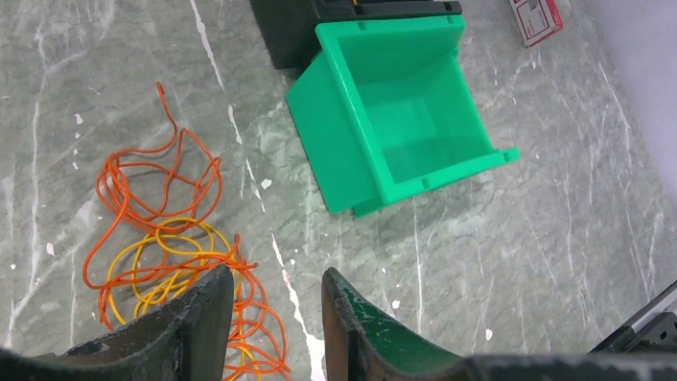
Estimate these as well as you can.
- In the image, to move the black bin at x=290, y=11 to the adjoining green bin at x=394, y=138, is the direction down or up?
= down
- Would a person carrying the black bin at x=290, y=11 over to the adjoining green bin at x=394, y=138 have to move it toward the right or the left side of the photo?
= right
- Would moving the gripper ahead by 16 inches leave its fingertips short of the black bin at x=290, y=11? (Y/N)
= N
